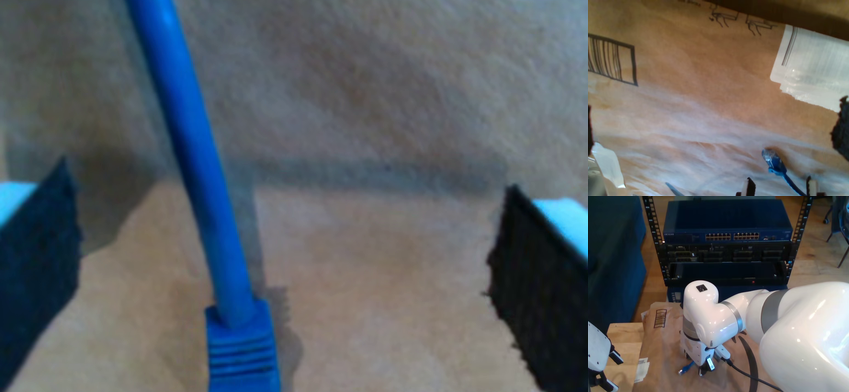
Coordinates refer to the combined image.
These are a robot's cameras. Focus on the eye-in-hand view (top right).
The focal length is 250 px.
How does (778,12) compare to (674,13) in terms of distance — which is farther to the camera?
(778,12)

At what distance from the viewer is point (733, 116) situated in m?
0.201

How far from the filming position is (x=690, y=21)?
0.159 m

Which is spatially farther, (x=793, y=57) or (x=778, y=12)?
(x=778, y=12)

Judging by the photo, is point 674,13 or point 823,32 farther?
point 823,32

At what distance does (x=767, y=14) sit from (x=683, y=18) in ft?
0.351

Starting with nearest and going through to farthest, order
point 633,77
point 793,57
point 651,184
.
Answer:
point 793,57
point 633,77
point 651,184

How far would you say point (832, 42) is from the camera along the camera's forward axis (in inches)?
5.95

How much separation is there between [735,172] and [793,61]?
0.173 metres

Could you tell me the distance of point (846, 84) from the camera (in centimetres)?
15.7

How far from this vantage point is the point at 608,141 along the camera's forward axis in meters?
0.335

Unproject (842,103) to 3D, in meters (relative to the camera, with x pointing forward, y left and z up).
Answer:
(0.127, -0.063, -0.002)

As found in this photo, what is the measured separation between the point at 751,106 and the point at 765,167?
108 millimetres

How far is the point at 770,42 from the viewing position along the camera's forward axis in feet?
0.504

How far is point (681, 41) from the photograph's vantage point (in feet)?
0.538

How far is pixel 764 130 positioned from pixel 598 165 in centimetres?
32.1

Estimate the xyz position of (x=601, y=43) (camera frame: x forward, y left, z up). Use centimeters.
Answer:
(18.2, 8.4, 4.1)

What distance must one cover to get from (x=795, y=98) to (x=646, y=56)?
108 mm

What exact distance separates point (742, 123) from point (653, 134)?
0.385 feet

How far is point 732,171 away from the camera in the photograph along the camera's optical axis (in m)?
0.289

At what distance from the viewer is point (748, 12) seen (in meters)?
0.241

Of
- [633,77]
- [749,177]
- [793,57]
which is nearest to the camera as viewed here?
[793,57]

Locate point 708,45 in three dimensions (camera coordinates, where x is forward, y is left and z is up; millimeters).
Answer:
(161, 6, 35)
